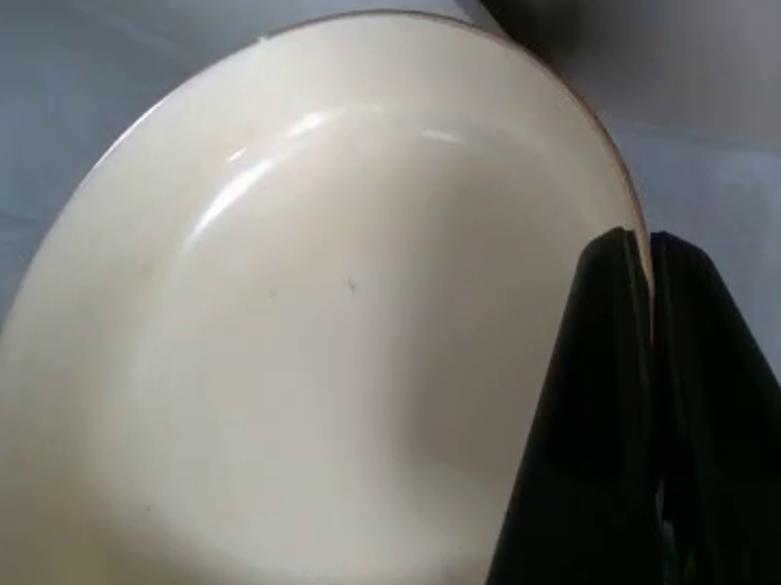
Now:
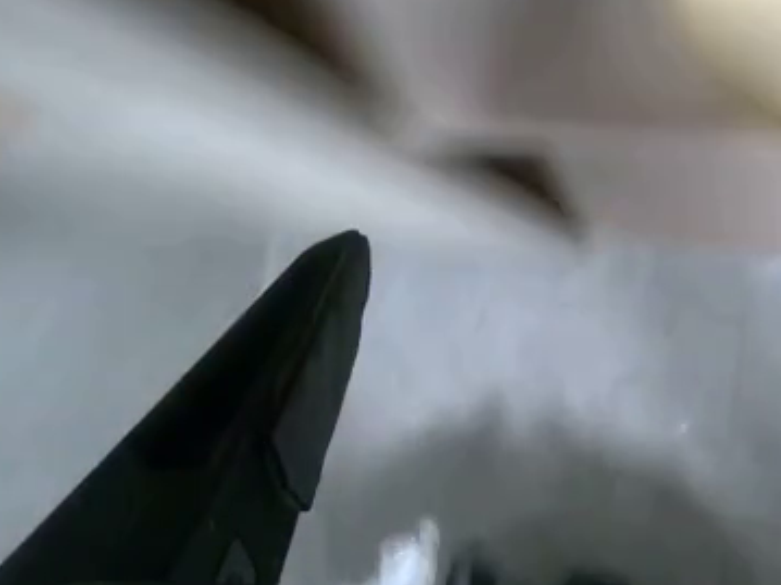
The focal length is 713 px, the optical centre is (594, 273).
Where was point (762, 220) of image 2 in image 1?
[721, 99]
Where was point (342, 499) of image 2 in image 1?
hidden
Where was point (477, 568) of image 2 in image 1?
hidden
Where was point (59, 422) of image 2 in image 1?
hidden
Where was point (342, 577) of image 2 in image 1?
hidden
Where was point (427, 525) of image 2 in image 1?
hidden
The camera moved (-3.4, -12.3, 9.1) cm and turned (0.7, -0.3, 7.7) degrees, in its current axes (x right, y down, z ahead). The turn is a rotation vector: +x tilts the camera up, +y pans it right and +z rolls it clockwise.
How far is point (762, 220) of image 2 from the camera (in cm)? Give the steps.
Match in image 1: (721, 99)
Lens distortion: small
With the camera's turn undone = (721, 99) rotated by (-0.7, 0.3, -7.7) degrees = (701, 92)
Shift in y = 92 − 220 = -128 px
Pixels from centre = 92 − 273 = -181 px
Depth = (focal length × move down − pixels from centre × move ahead) / shift = (713 × (-12.3) − (-181) × 9.1) / (-128) = (-8769.9 − (-1647.1)) / (-128) = -7122.8 / (-128) = 55.6 cm
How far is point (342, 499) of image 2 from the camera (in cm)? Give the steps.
Match in image 1: hidden, so can't triangulate
Depth ≈ 78.4 cm
